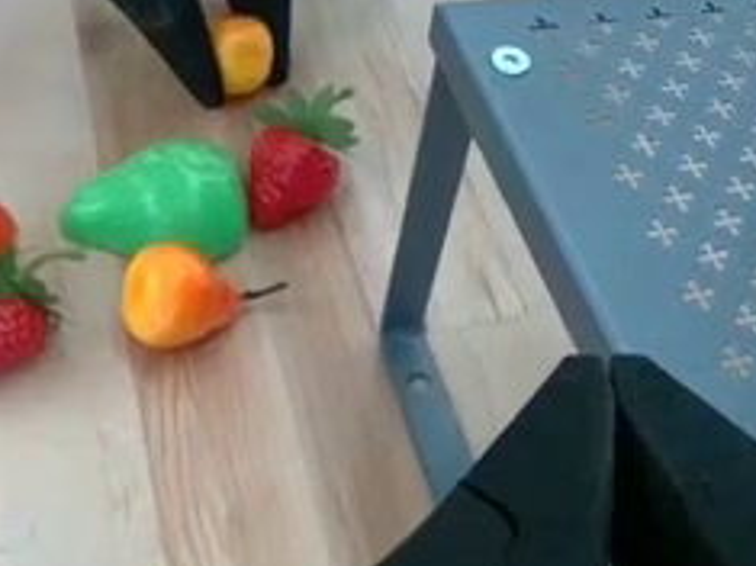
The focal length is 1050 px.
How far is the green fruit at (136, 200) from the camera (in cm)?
34.6
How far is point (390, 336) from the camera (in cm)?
34.4
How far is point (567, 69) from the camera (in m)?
0.24
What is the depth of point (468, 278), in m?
0.37
